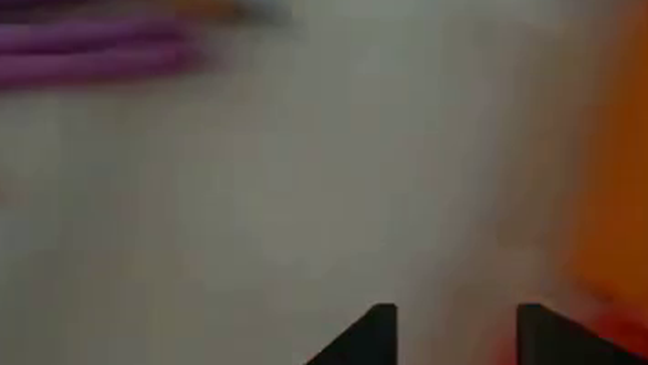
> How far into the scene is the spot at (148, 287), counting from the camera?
18.1 centimeters
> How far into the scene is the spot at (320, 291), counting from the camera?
19.2 centimeters
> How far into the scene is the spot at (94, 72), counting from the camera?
17.9 centimeters
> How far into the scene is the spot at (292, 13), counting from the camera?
19.9 centimeters
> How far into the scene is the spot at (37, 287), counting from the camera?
17.4 centimeters
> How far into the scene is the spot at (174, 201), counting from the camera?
18.5 centimeters
